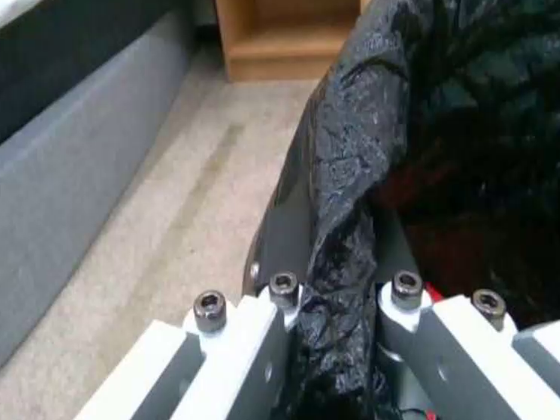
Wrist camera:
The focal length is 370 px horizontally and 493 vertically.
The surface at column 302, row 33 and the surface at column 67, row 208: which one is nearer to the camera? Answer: surface at column 67, row 208
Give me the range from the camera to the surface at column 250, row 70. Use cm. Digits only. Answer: 107
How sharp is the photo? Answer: The photo is somewhat soft and grainy, but the main shapes are still easy to make out.
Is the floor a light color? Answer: Yes, the floor is a light beige.
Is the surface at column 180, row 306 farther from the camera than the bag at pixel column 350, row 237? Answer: Yep.
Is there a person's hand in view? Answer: No, there is no hand in view.
